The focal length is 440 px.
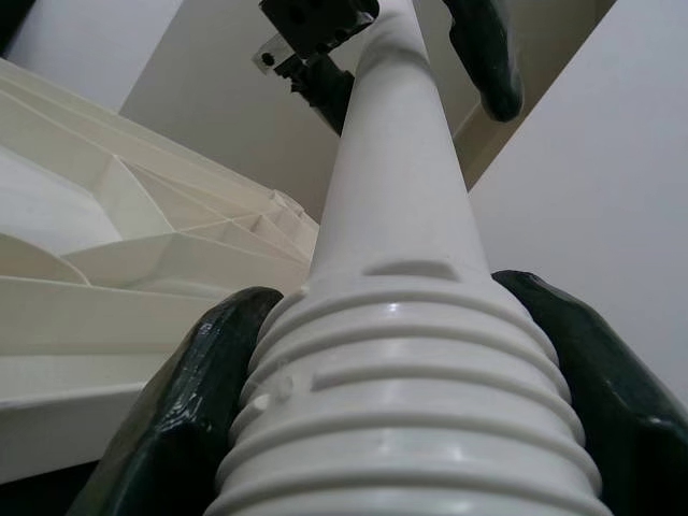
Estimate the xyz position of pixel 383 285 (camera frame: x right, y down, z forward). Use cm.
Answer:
(0.5, 0.5, 6.1)

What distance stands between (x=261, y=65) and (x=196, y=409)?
0.157 meters

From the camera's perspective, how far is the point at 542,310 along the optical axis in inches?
2.97

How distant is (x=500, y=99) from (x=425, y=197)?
112 millimetres

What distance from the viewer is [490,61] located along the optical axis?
0.546 feet

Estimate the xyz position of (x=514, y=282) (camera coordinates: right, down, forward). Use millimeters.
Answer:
(33, 6, 84)

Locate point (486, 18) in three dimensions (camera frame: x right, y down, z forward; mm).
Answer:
(53, -87, 161)

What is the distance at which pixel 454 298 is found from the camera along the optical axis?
0.061 meters

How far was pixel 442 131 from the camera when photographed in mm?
117

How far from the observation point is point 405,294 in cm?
6.0

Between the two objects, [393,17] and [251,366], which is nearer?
[251,366]

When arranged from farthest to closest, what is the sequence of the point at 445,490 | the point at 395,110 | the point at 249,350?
the point at 395,110 > the point at 249,350 > the point at 445,490

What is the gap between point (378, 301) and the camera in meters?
0.060

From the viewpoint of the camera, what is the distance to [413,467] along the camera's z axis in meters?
0.051

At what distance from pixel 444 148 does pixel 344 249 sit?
0.046m

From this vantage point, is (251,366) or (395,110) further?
(395,110)

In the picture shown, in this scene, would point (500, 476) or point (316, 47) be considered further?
point (316, 47)

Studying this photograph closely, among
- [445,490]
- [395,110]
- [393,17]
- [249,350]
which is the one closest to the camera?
[445,490]

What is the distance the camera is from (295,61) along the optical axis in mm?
185

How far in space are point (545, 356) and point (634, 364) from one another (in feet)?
0.043

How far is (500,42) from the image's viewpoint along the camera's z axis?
164mm

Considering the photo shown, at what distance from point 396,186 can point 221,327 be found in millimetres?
41
